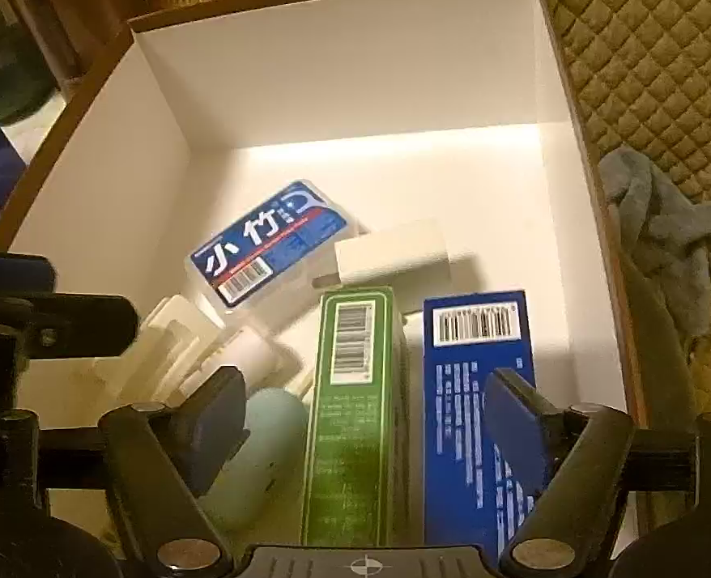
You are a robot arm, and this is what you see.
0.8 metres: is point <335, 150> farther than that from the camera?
no
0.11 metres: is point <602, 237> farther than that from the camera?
yes
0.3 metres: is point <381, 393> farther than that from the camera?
no
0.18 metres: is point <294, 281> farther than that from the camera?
yes
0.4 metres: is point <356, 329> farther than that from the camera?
no
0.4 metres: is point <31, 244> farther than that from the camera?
no
